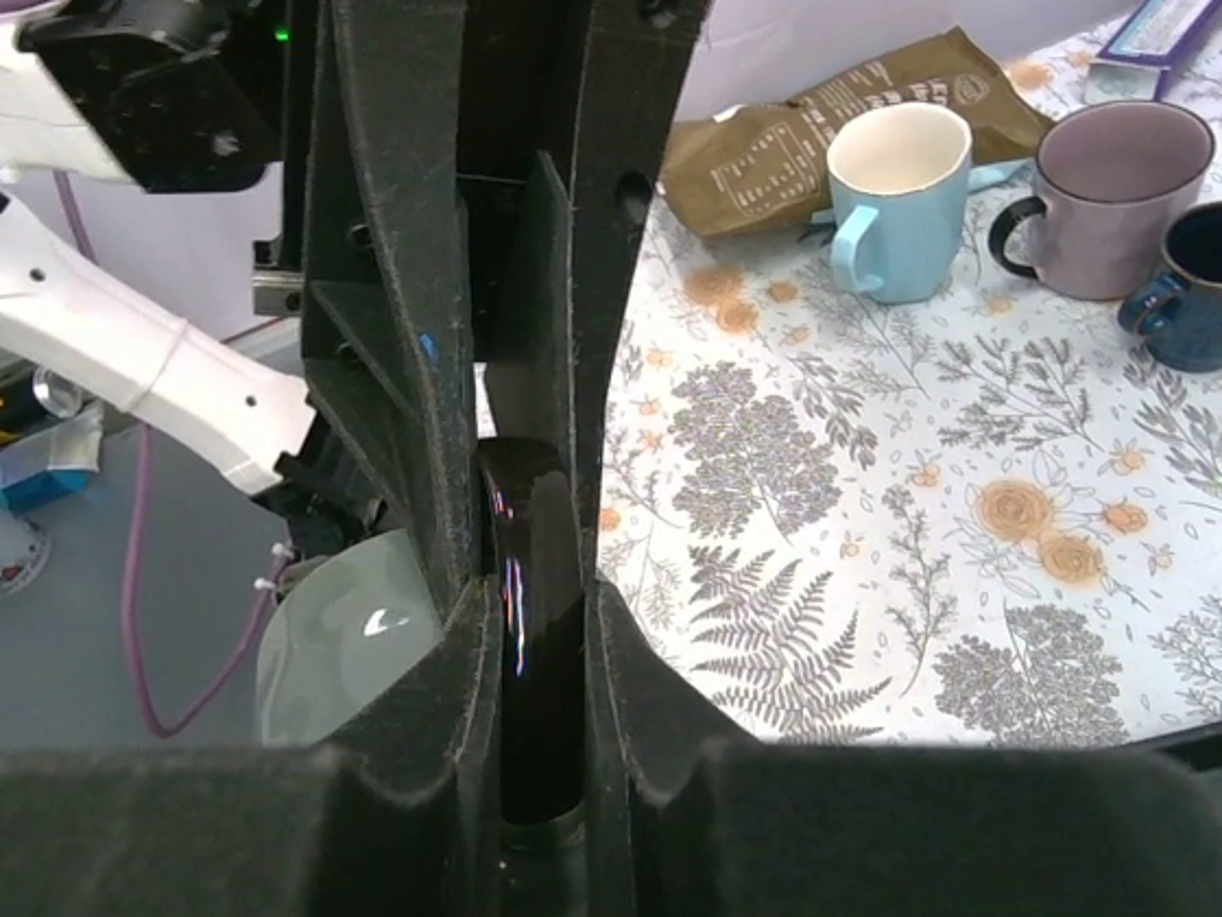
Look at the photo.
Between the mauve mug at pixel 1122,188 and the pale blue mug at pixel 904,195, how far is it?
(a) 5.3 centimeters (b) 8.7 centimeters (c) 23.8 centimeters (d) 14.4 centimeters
d
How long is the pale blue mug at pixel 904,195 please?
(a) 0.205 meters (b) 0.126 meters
b
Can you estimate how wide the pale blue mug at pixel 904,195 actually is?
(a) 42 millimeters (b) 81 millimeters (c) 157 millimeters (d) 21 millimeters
b
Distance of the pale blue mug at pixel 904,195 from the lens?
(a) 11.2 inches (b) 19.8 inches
b
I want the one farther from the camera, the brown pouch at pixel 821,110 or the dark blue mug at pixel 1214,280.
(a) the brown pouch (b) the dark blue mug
a
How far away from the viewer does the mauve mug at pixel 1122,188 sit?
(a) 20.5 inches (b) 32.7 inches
a
